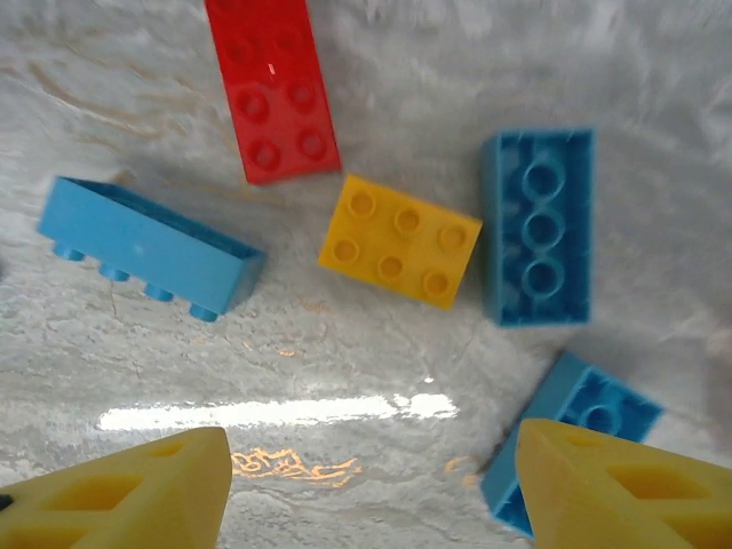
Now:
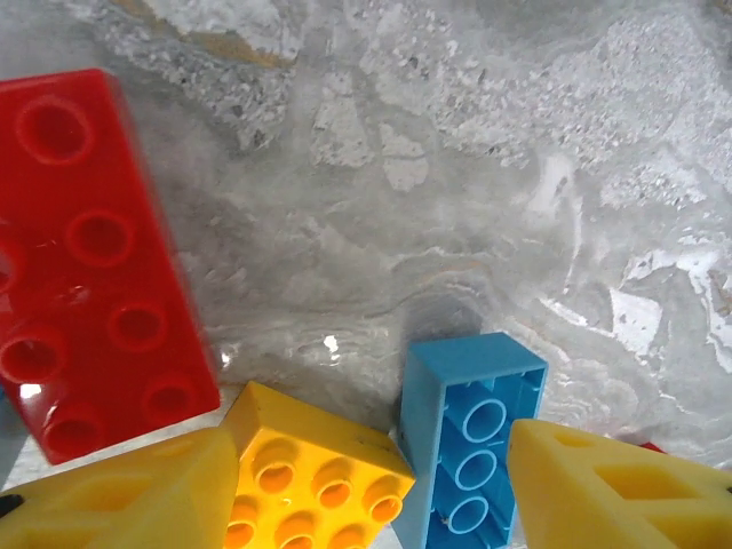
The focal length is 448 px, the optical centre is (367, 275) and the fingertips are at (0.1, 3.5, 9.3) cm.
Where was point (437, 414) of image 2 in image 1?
[496, 166]
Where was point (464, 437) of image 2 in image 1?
[525, 195]
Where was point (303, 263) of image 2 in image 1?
[411, 92]
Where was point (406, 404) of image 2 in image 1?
[483, 194]
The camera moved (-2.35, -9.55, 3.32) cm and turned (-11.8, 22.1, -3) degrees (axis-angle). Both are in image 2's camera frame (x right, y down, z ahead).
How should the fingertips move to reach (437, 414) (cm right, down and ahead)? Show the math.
Match in image 1: (496, 166)
Lens distortion: small
Without the rotation = (496, 166) rotated by (11.8, -22.1, 3) degrees = (330, 70)
Shift in y = 70 - 414 = -344 px
Pixels from centre = 70 - 275 = -205 px
Depth = (focal length * move down - pixels from centre * move ahead) / shift = (448 * (-9.55) - (-205) * 3.32) / (-344) = (-4278.4 - (-680.6)) / (-344) = -3597.8 / (-344) = 10.5 cm
Right of the camera = (x - centre x) * depth / focal length = (437 - 367) * 10.5 / 448 = 1.6 cm
Down from the camera = (y - centre y) * depth / focal length = (414 - 275) * 10.5 / 448 = 3.3 cm
From the fingertips = (right, down, depth) - fingertips = (1.6, 3.3, 10.5) - (0.1, 3.5, 9.3) = (1.5, -0.2, 1.2) cm
If I closed now, would that point be between the fingertips? maybe
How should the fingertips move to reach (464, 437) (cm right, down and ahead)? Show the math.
Match in image 1: (525, 195)
Lens distortion: small
Without the rotation = (525, 195) rotated by (11.8, -22.1, 3) degrees = (356, 106)
Shift in y = 106 - 437 = -331 px
Pixels from centre = 106 - 275 = -169 px
Depth = (focal length * move down - pixels from centre * move ahead) / shift = (448 * (-9.55) - (-169) * 3.32) / (-331) = (-4278.4 - (-561.08)) / (-331) = -3717.32 / (-331) = 11.2 cm
Right of the camera = (x - centre x) * depth / focal length = (464 - 367) * 11.2 / 448 = 2.4 cm
Down from the camera = (y - centre y) * depth / focal length = (437 - 275) * 11.2 / 448 = 4.0 cm
From the fingertips = (right, down, depth) - fingertips = (2.4, 4.0, 11.2) - (0.1, 3.5, 9.3) = (2.3, 0.5, 1.9) cm
If I closed now, would that point be between the fingertips? maybe
